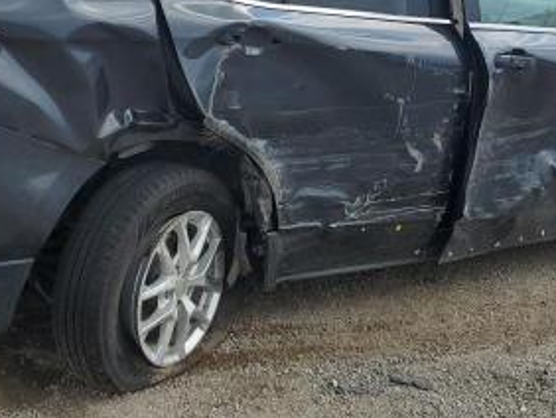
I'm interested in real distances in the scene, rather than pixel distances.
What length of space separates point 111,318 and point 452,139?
5.24ft

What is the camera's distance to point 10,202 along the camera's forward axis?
311cm

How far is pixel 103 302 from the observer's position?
3326 mm

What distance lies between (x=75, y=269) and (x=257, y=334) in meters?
1.07

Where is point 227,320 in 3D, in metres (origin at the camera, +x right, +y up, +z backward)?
(-0.20, -0.44, -4.25)

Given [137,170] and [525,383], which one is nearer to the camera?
[137,170]

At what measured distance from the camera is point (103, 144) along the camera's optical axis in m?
3.24

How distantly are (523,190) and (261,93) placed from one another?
4.92ft

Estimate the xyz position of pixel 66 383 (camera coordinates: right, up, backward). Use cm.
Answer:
(-72, -59, -364)

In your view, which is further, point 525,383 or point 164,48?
point 525,383

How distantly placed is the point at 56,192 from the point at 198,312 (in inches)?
32.5

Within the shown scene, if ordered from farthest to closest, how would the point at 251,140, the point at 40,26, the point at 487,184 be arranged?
the point at 487,184 > the point at 251,140 > the point at 40,26

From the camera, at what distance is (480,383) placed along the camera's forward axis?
13.0 feet

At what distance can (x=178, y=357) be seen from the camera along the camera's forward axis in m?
3.75

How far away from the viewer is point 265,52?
356cm

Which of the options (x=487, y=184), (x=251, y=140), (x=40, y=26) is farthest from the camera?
(x=487, y=184)

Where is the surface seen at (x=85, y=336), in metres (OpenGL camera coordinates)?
(-0.60, -0.40, -3.36)

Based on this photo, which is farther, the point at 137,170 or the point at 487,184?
the point at 487,184

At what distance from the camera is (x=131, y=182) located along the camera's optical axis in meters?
3.35

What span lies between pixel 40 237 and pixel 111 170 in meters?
0.34

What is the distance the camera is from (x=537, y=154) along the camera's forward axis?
4572 mm

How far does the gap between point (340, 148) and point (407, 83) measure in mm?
375

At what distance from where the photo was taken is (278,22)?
3593mm
